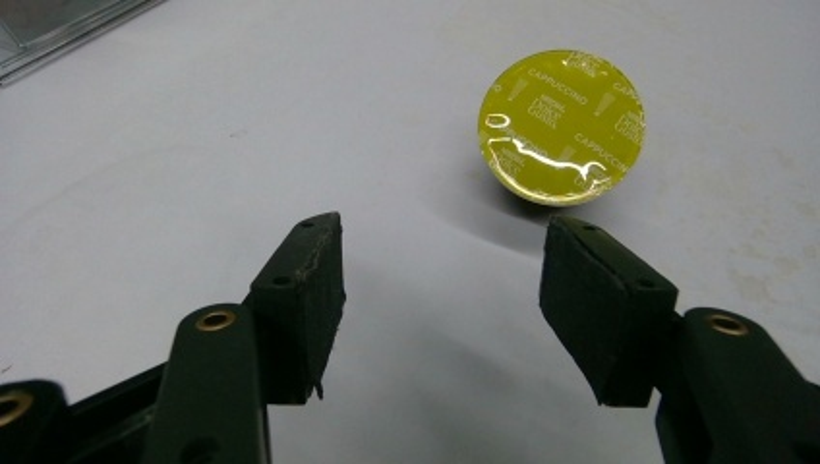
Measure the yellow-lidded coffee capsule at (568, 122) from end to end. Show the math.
True size: about 5.3 cm
Edge pixels: (487, 163), (634, 90)
Size in pixels = sqrt((634 - 487)^2 + (163 - 90)^2) = 164 px
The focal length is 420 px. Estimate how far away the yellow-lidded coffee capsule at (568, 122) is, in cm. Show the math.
Distance from the camera = focal length * true size / size in pixels = 420 * 5.3 / 164 = 13.6 cm
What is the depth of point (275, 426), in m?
0.118
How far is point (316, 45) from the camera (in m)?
0.244
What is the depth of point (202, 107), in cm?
20.8
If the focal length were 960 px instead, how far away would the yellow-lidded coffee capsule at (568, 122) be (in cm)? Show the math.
Distance from the camera = focal length * true size / size in pixels = 960 * 5.3 / 164 = 31.0 cm
